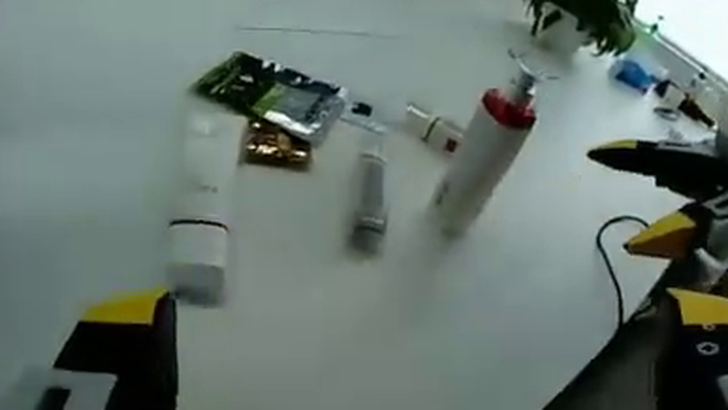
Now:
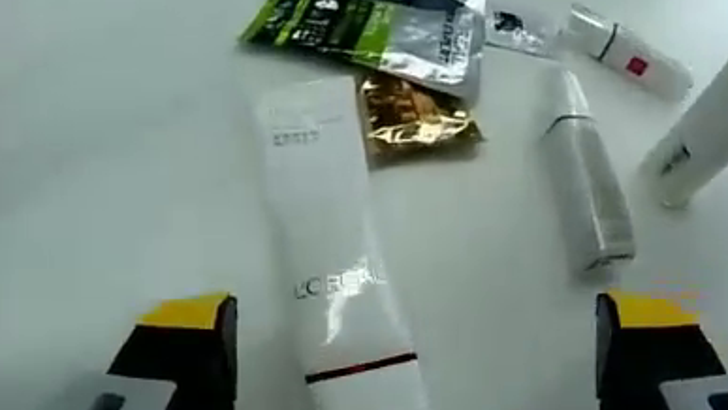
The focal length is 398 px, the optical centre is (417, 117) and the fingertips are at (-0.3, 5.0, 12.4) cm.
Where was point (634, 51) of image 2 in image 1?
[448, 134]
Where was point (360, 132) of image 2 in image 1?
[239, 144]
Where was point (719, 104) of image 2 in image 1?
[465, 151]
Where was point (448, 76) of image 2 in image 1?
[304, 129]
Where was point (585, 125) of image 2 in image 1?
[374, 161]
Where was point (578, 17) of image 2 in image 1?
[412, 111]
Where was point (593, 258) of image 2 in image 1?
[354, 229]
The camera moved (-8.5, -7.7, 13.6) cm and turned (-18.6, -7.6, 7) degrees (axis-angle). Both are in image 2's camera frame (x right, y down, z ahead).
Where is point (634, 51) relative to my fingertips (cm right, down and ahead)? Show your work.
Match in image 1: (448, 134)
Lens distortion: too large to triangulate
Depth ≈ 27.9 cm
Right of the camera ≈ 17.2 cm
Down from the camera ≈ -5.2 cm
Offset = (right, down, depth) - fingertips = (17.2, -5.2, 27.9) - (-0.3, 5.0, 12.4) = (17.5, -10.2, 15.5) cm
Between the fingers? no
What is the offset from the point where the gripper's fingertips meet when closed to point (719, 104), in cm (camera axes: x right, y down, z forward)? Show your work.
Match in image 1: (465, 151)
Lens distortion: too large to triangulate
Depth ≈ 16.8 cm
Right of the camera ≈ 16.2 cm
Down from the camera ≈ -0.7 cm
Offset = (right, down, depth) - fingertips = (16.2, -0.7, 16.8) - (-0.3, 5.0, 12.4) = (16.5, -5.7, 4.4) cm
Between the fingers? no
